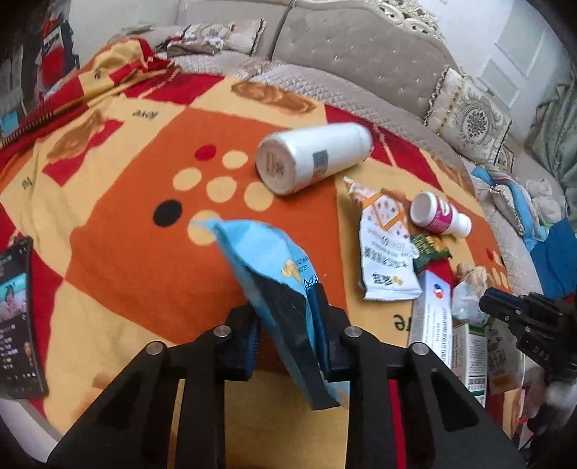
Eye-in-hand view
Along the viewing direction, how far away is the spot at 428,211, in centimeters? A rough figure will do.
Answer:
around 25 centimeters
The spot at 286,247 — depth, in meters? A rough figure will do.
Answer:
around 0.10 meters
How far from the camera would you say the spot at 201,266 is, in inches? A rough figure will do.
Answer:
around 7 inches
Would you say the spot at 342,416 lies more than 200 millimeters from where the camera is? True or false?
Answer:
false
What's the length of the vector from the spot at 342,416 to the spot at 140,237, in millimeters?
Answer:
around 220 millimeters
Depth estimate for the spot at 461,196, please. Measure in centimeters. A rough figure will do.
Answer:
around 40 centimeters
